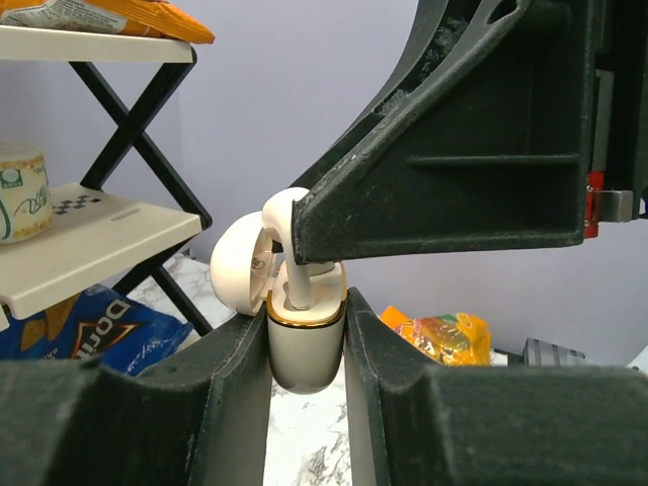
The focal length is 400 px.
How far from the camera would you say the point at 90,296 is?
0.561 meters

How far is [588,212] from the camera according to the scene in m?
0.113

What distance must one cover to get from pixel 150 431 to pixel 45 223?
0.506 m

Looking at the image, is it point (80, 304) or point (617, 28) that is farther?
point (80, 304)

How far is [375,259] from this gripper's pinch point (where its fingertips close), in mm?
620

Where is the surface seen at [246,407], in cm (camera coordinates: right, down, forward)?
(-1.8, 3.6, 8.8)

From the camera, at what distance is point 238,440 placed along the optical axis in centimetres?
8.0

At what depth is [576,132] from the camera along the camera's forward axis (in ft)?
0.337

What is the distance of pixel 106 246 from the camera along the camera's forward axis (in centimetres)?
42.3

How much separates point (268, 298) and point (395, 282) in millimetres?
667

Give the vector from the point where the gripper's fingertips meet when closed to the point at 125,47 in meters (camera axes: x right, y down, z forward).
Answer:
(-0.177, -0.201, 0.208)

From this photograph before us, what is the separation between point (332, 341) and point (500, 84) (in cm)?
8.2

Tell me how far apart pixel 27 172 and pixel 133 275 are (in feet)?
0.787

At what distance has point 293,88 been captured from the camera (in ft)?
2.268

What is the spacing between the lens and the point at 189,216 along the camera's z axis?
1.662 feet

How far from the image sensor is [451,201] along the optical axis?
10.3cm

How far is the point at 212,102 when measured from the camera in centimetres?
76.5

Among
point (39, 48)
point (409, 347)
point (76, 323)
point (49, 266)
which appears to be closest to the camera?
point (409, 347)

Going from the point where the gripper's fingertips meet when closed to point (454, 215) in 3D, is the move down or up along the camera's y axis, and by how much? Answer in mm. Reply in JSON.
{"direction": "up", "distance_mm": 27}

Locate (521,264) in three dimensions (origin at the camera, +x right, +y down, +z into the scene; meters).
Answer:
(0.325, 0.028, 0.656)

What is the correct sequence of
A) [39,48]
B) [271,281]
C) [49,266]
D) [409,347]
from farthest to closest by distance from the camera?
[49,266]
[39,48]
[271,281]
[409,347]

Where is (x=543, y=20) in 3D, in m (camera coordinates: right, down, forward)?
(0.055, -0.057, 0.099)

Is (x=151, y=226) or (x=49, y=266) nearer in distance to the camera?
(x=49, y=266)

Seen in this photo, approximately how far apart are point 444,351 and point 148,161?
0.491 metres

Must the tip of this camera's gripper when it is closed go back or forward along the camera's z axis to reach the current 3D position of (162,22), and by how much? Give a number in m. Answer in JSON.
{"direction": "forward", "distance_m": 0.237}

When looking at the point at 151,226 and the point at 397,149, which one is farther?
the point at 151,226

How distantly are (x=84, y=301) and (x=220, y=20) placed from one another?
52.1 cm
